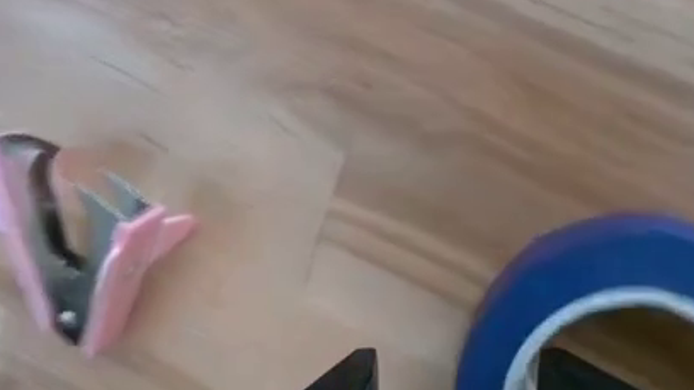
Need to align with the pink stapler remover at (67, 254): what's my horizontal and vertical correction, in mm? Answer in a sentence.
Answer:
To line the gripper up with the pink stapler remover at (67, 254), it should move 98 millimeters to the left and 12 millimeters up.
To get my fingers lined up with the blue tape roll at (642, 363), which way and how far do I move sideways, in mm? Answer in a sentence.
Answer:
The left/right gap between the gripper fingers and the blue tape roll at (642, 363) measures 40 millimeters to the right.
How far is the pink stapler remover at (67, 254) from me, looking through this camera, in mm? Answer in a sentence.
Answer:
By my estimate, the pink stapler remover at (67, 254) is 140 millimeters from the camera.
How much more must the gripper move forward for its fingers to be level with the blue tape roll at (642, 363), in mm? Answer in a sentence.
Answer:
For the fingertips to be even with the blue tape roll at (642, 363), the arm must advance 12 millimeters.
